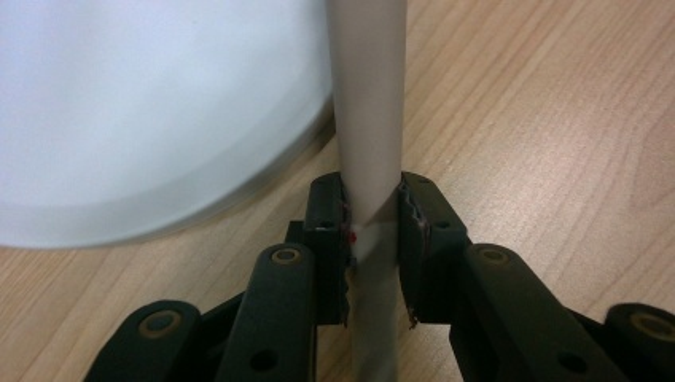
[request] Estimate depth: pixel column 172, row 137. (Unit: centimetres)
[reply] Roughly 11.2 centimeters.
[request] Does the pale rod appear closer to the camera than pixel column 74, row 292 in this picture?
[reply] Yep.
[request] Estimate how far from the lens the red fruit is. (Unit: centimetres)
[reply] I can't answer that: there isn't a red fruit in the photo.
